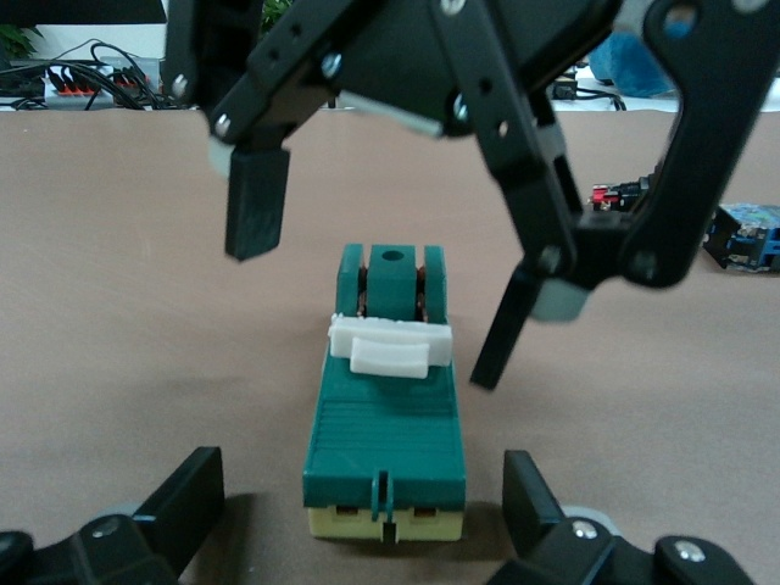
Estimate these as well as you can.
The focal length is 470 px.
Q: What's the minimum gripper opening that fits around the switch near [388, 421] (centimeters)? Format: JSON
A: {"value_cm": 4.2}
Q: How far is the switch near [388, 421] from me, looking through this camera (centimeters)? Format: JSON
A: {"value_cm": 13.9}
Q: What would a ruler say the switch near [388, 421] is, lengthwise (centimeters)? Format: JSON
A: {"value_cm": 10.9}
